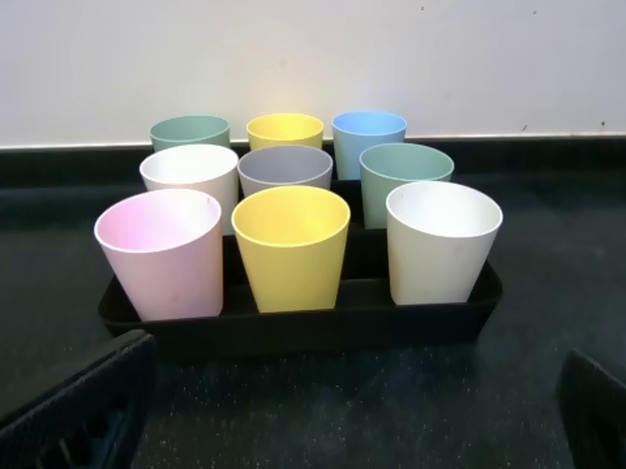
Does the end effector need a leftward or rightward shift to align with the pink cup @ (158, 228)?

left

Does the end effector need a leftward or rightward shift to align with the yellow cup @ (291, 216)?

left

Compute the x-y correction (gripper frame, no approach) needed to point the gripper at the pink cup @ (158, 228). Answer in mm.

left: 135, then down: 51

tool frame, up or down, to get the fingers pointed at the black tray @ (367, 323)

down

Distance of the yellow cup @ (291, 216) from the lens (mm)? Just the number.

295

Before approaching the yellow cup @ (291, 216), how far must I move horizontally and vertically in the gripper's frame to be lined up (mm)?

left: 44, then down: 46

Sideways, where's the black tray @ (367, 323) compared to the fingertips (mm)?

right: 10

